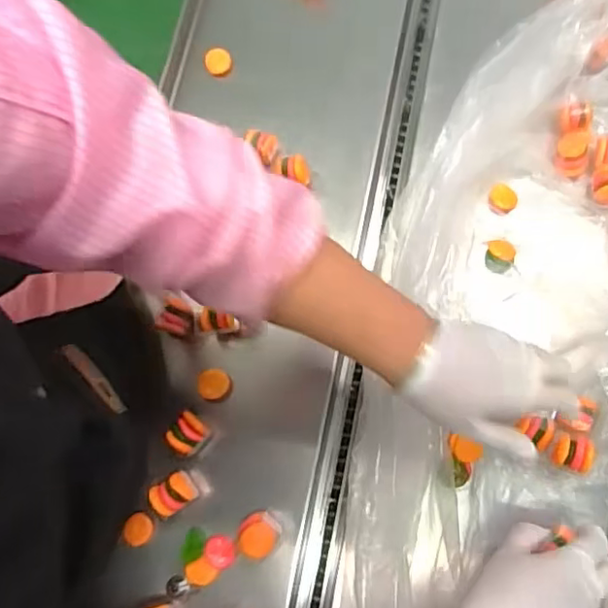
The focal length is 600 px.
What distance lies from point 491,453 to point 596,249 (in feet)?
0.73

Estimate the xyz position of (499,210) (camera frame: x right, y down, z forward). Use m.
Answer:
(0.192, -0.091, 0.560)

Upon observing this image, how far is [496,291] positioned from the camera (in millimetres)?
544

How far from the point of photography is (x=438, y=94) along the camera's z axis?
0.59m

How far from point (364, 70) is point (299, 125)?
9.6 centimetres

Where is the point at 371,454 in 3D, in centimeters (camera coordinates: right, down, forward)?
(6.1, 13.1, 50.9)

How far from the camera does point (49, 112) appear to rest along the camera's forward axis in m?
0.31

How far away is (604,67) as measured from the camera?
56.3 cm

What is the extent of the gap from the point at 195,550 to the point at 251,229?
30.4 cm

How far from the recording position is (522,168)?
1.871ft

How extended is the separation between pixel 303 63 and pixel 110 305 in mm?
329

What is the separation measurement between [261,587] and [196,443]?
13.7cm

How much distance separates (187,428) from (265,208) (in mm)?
260

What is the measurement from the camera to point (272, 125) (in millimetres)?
649

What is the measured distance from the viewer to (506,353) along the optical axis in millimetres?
414

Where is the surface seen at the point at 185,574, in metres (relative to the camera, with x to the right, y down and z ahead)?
(-0.098, 0.236, 0.533)

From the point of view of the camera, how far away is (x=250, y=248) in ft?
1.20

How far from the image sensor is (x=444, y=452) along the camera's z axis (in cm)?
50.5
